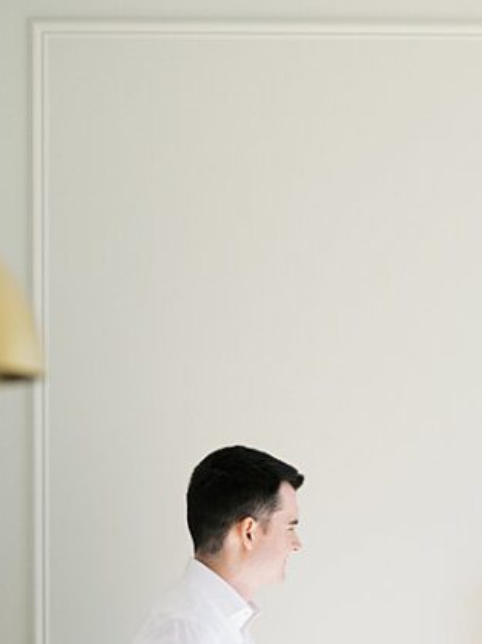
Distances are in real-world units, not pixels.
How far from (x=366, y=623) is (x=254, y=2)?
1.50 metres

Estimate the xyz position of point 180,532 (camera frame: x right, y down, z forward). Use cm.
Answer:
(-14, 49, 393)

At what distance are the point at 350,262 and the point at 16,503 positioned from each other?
38.5 inches

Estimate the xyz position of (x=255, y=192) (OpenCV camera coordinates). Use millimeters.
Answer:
(36, -305, 4043)

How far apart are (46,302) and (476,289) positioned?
1.02m

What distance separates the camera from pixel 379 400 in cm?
397

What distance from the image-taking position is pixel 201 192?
4044 millimetres

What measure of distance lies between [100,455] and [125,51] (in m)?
0.97

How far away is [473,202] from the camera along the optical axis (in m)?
4.04

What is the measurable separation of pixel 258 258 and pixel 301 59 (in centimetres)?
49

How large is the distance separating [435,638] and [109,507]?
2.71 feet

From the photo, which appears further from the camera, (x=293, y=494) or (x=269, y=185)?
(x=269, y=185)

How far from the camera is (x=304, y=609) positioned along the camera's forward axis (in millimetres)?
3894

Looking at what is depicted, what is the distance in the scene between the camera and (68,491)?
3.96 m

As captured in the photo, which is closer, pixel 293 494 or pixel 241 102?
pixel 293 494

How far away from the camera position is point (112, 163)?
4.05m

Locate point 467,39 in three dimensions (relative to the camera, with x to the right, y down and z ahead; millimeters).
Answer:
(544, -674, 4086)

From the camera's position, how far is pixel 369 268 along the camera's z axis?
401 cm

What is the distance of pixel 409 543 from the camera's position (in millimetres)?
3922

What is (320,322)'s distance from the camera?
13.1ft
